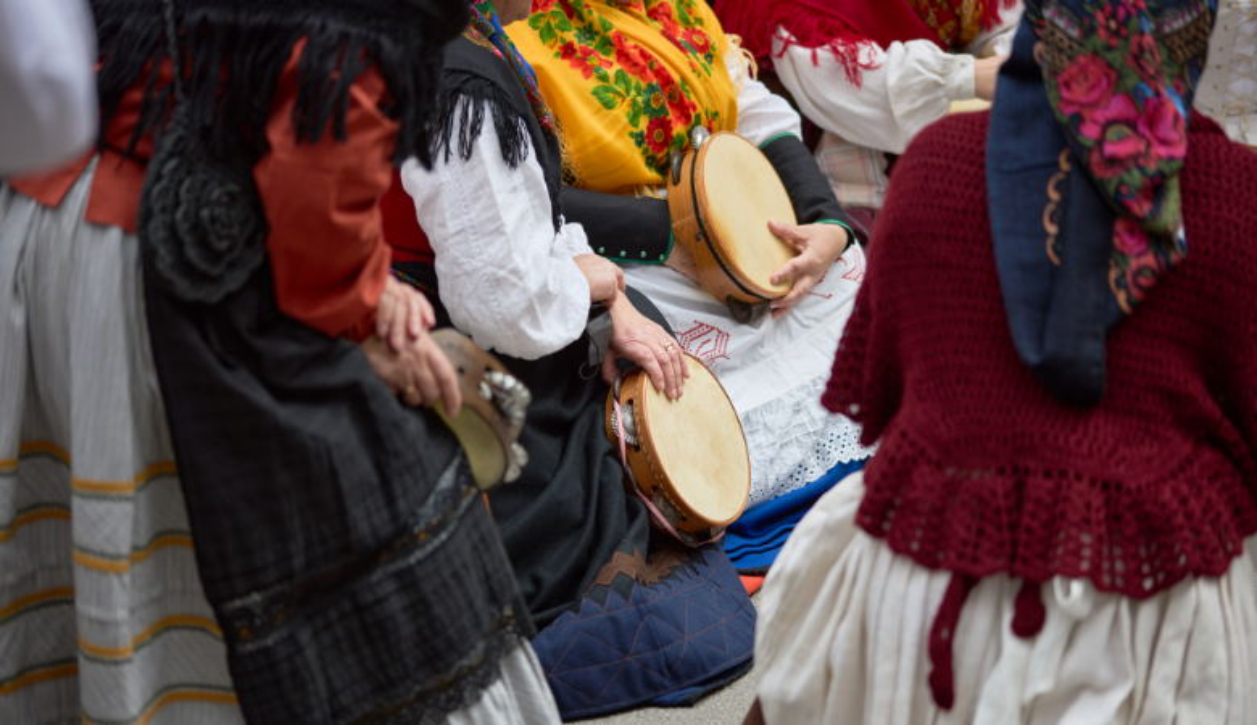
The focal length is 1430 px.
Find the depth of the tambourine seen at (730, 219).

Depth: 1.97 m.

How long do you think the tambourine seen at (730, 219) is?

Around 0.27 m long.

